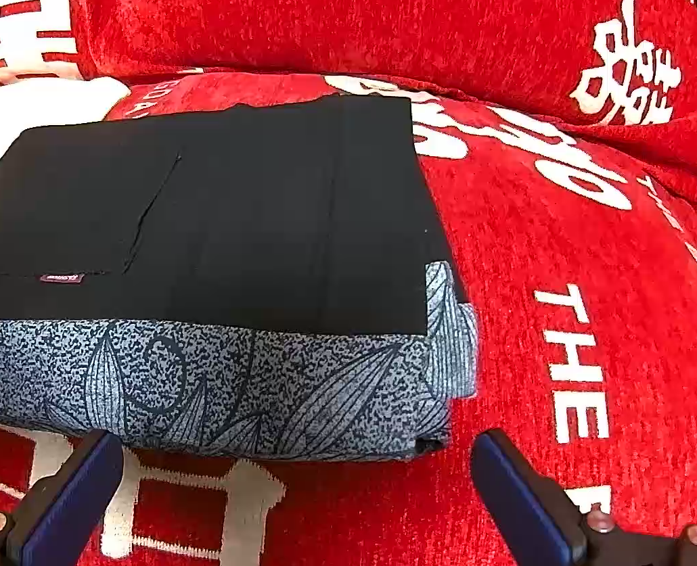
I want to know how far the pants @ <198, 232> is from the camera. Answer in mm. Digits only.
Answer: 183
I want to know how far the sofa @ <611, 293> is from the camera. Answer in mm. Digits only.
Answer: 272
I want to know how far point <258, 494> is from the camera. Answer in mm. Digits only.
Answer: 169
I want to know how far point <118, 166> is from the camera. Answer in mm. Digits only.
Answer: 206
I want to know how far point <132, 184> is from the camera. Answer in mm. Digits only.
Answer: 198
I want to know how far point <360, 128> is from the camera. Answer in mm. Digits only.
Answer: 232
